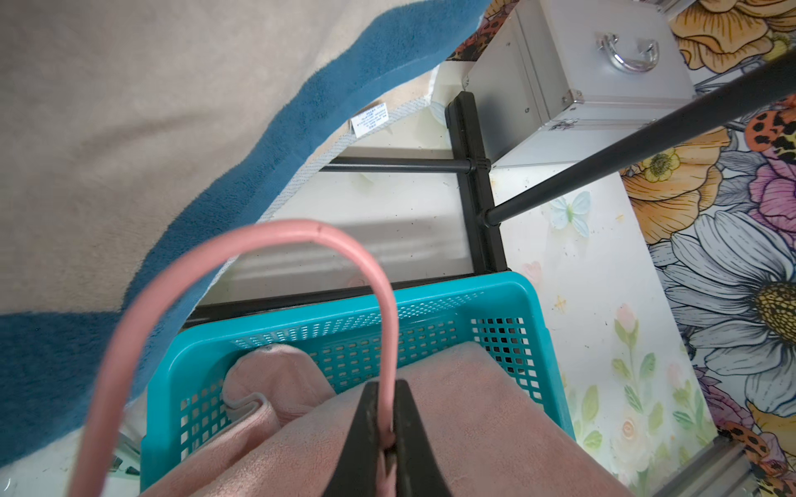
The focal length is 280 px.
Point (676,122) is 0.250 meters above the floor.
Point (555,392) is 0.102 meters above the floor.
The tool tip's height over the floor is 0.254 meters.
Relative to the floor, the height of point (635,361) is 0.000 meters.
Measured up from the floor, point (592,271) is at 0.000 meters.
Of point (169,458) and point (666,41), point (169,458) is lower.
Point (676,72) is 0.164 meters above the floor.
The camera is 0.354 meters above the floor.
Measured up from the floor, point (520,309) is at 0.089 meters.
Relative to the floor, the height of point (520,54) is 0.117 meters.
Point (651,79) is 0.163 meters above the floor.
